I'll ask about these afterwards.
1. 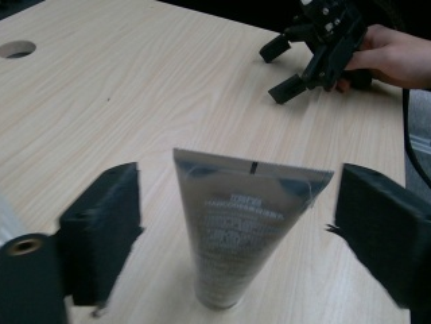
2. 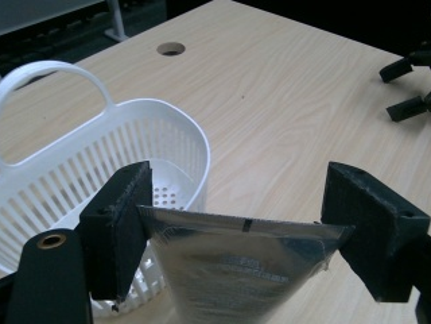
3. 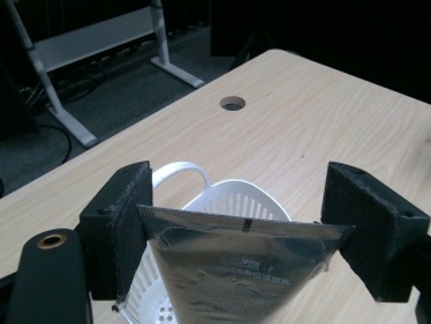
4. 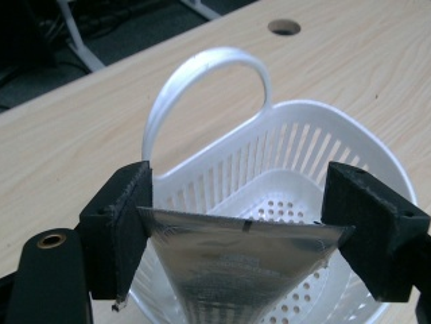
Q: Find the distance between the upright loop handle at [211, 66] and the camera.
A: Approx. 13.0 centimetres.
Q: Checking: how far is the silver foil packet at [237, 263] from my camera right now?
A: Approx. 7.9 centimetres.
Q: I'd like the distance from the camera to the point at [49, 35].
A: Approx. 156.0 centimetres.
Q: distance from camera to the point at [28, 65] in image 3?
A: Approx. 171.8 centimetres.
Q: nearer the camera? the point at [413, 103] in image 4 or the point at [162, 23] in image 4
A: The point at [413, 103] in image 4.
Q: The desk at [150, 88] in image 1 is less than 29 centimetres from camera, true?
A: No.
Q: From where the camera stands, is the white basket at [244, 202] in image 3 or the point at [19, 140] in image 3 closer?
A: The white basket at [244, 202] in image 3.
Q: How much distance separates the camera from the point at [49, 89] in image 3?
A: Approx. 152.0 centimetres.
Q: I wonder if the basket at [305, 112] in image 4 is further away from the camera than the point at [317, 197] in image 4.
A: No.
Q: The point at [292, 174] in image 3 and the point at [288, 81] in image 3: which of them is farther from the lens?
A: The point at [288, 81] in image 3.
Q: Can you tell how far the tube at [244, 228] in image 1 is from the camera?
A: Approx. 12.8 centimetres.
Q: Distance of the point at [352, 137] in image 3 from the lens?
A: Approx. 49.0 centimetres.
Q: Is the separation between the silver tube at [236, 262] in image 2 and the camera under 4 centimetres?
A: No.
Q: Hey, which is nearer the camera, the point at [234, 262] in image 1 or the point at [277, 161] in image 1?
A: The point at [234, 262] in image 1.
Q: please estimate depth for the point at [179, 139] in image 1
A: Approx. 31.5 centimetres.
